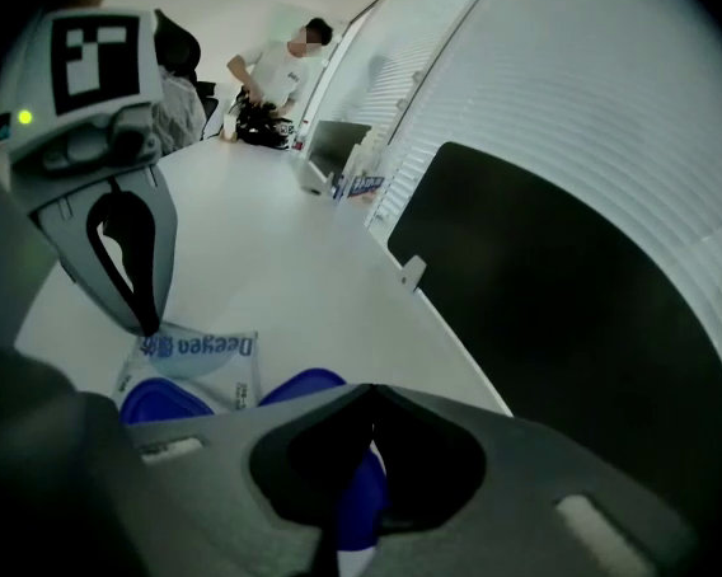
dist pixel (406, 301) to the pack at (201, 348)?
Answer:
27 centimeters.
Need to know if pixel (515, 223) is further from the camera than pixel (231, 336).
Answer:
Yes.
So how far away from us is pixel (200, 277) in this picture?
Answer:
18 centimeters.
If I'm looking through this camera, how far away is the pack at (201, 348)?
Answer:
12 centimeters.
